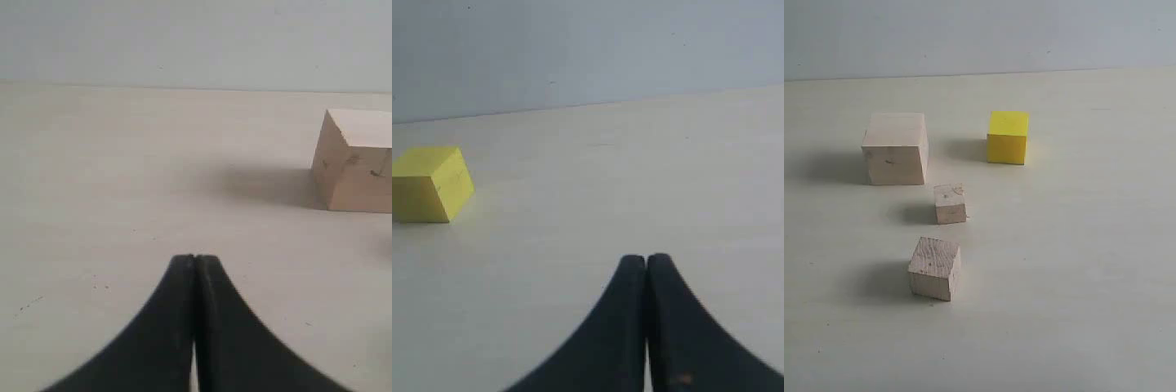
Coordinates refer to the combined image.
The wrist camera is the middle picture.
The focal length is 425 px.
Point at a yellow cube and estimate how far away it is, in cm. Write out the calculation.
Location: (428, 185)
Edge pixels: (426, 147), (426, 222)
Apparent span = 222 - 147 = 75 px
Physical span ~ 8.1 cm
Depth = focal length * physical span / apparent span = 425 * 8.1 / 75 = 45.9 cm
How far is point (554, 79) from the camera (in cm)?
66.9
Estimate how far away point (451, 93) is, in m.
0.675
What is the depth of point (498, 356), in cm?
31.6
